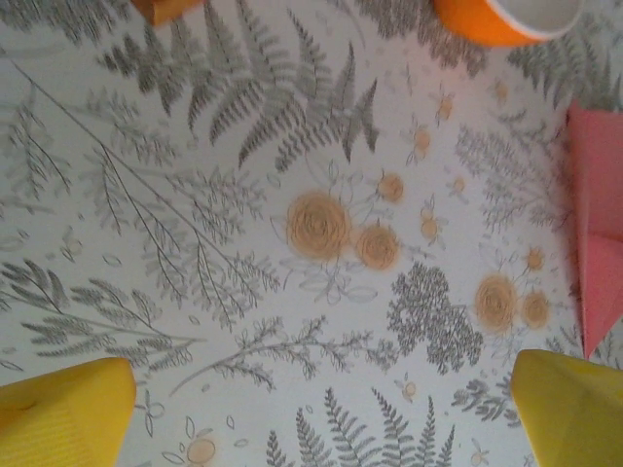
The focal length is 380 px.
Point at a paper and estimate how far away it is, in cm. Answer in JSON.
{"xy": [596, 130], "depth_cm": 32.7}
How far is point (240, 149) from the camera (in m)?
0.206
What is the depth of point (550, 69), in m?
0.322
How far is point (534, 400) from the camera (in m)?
0.085
